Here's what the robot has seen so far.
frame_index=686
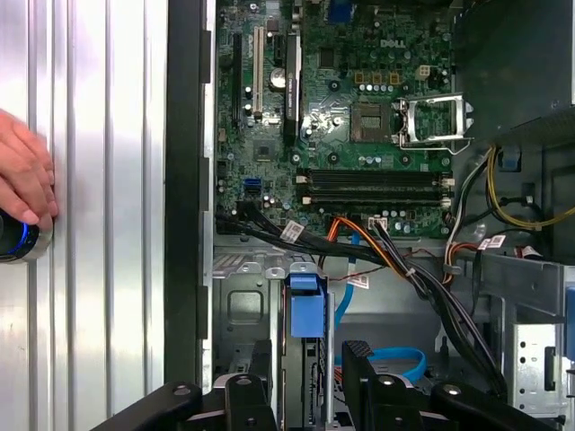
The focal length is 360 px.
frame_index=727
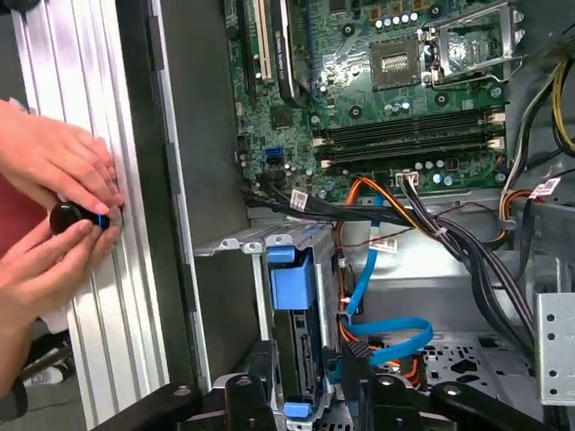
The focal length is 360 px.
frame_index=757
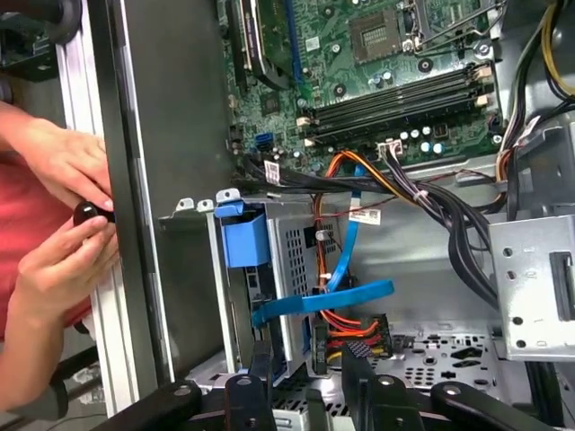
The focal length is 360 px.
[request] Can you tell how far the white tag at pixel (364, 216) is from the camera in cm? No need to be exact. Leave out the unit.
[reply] 28
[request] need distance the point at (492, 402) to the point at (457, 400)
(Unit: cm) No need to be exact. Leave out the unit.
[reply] 1
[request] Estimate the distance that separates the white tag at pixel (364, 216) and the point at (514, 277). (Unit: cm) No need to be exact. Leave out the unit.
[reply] 13
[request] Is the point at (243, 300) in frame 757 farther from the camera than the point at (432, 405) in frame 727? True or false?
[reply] true
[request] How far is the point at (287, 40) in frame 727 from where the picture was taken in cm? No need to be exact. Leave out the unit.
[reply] 27
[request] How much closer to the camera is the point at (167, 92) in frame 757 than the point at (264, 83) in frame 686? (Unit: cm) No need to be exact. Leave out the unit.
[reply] 8
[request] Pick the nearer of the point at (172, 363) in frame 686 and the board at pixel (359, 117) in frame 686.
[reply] point at (172, 363) in frame 686
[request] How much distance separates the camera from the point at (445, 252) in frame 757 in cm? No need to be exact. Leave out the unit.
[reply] 31
